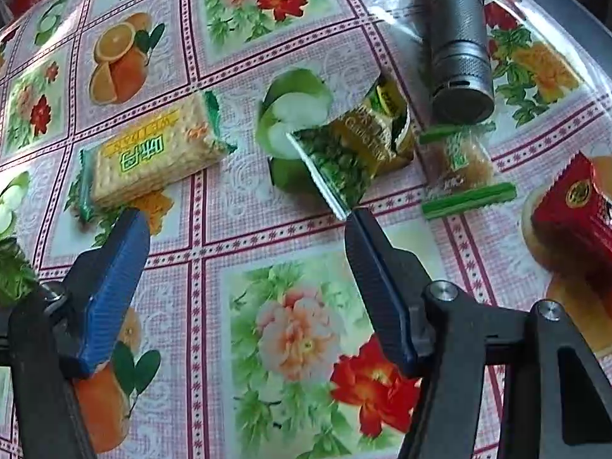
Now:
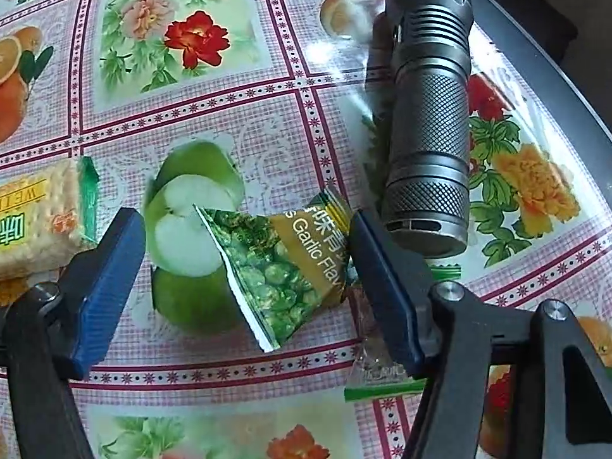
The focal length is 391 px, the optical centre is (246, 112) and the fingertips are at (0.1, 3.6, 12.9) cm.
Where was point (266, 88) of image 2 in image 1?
[339, 26]
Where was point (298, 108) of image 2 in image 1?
[364, 36]
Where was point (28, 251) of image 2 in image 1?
[168, 159]
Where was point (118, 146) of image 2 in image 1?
[232, 83]
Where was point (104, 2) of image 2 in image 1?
out of view
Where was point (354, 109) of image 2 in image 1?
[405, 33]
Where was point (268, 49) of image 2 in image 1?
[336, 1]
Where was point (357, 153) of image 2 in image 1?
[411, 62]
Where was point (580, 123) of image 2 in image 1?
[579, 24]
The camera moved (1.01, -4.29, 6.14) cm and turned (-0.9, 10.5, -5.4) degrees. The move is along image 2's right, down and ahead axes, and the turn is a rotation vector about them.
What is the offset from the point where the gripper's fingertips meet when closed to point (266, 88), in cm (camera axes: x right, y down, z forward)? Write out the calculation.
In image 1: (339, 26)
Lens distortion: small
Without the rotation = (339, 26) rotated by (0.9, -10.5, 5.4) degrees = (274, 28)
Parallax in y = 28 - 88 = -60 px
Pixels from centre = 28 - 112 = -84 px
Depth = (focal length · move down - pixels from centre · move ahead) / parallax = (391 · (-4.29) - (-84) · 6.14) / (-60) = (-1677.39 - (-515.76)) / (-60) = -1161.63 / (-60) = 19.4 cm
Right of the camera = (x - centre x) · depth / focal length = (266 - 246) · 19.4 / 391 = 1.0 cm
Down from the camera = (y - centre y) · depth / focal length = (88 - 112) · 19.4 / 391 = -1.2 cm
Offset = (right, down, depth) - fingertips = (1.0, -1.2, 19.4) - (0.1, 3.6, 12.9) = (0.9, -4.8, 6.5) cm
Is that point where the fingertips would close? no
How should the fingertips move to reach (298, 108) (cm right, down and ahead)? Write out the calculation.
In image 1: (364, 36)
Lens distortion: small
Without the rotation = (364, 36) rotated by (0.9, -10.5, 5.4) degrees = (296, 40)
Parallax in y = 40 - 108 = -68 px
Pixels from centre = 40 - 112 = -72 px
Depth = (focal length · move down - pixels from centre · move ahead) / parallax = (391 · (-4.29) - (-72) · 6.14) / (-68) = (-1677.39 - (-442.08)) / (-68) = -1235.31 / (-68) = 18.2 cm
Right of the camera = (x - centre x) · depth / focal length = (298 - 246) · 18.2 / 391 = 2.4 cm
Down from the camera = (y - centre y) · depth / focal length = (108 - 112) · 18.2 / 391 = -0.2 cm
Offset = (right, down, depth) - fingertips = (2.4, -0.2, 18.2) - (0.1, 3.6, 12.9) = (2.3, -3.8, 5.3) cm
Is that point where the fingertips would close? no
